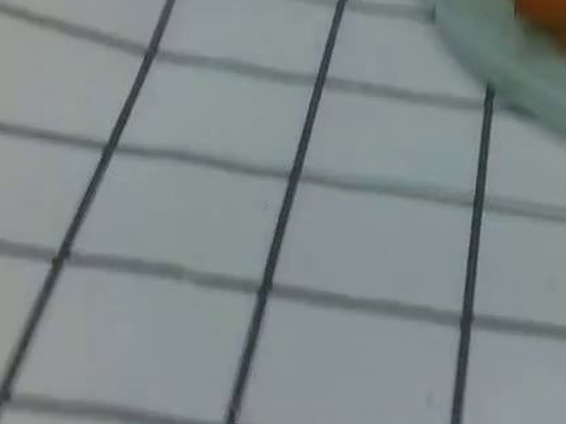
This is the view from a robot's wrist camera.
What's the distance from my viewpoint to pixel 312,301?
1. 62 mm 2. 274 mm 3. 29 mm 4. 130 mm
2
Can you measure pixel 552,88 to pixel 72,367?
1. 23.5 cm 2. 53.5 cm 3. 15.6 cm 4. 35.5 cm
3
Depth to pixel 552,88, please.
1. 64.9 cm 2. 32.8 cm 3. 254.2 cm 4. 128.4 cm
2
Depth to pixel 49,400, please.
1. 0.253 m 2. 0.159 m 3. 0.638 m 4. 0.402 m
1
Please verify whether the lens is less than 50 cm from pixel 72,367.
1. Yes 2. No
1
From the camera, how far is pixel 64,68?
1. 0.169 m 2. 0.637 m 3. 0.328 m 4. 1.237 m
3
